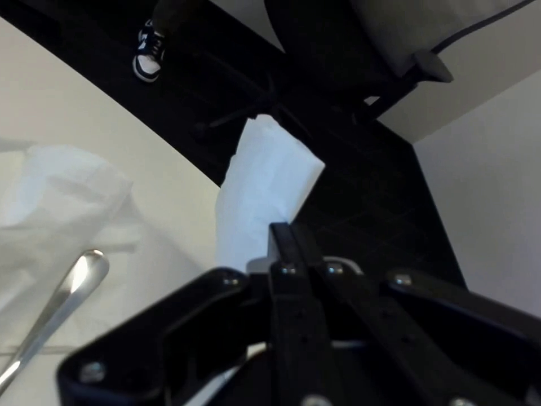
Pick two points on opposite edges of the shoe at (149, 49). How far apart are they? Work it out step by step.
Physical size ≈ 19.9 cm
Edges: (143, 80), (154, 30)
Apparent size = √((154 - 143)² + (80 - 30)²) = 51 px
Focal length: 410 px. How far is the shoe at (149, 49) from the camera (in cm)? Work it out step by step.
Distance = focal length × physical size / apparent size = 410 × 19.9 / 51 = 160.0 cm
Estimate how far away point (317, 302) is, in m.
0.103
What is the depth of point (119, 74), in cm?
152.3
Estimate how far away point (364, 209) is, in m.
2.286
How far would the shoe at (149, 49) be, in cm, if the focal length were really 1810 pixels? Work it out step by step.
Distance = focal length × physical size / apparent size = 1810 × 19.9 / 51 = 706.3 cm
